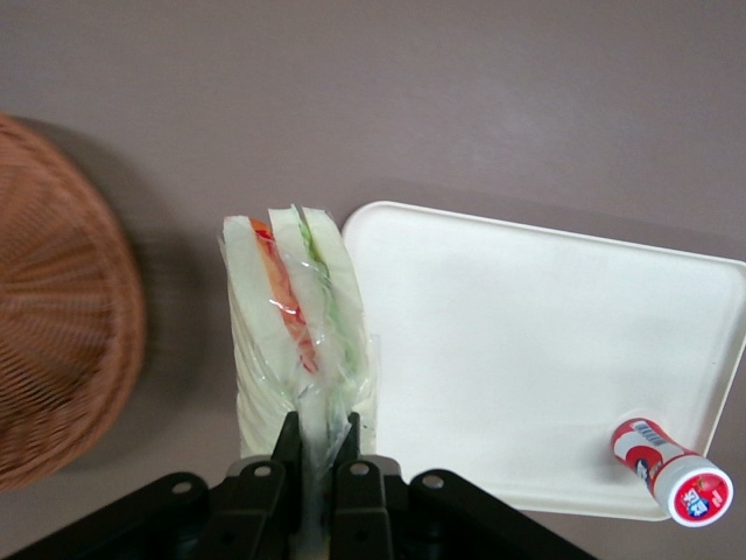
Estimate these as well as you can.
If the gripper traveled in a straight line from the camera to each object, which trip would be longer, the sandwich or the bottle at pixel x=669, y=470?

the bottle

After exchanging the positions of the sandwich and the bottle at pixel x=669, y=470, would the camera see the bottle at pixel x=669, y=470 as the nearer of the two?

yes

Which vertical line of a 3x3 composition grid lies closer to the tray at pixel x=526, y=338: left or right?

right

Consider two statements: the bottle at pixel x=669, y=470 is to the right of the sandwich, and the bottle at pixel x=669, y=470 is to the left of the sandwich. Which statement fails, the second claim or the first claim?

the second claim

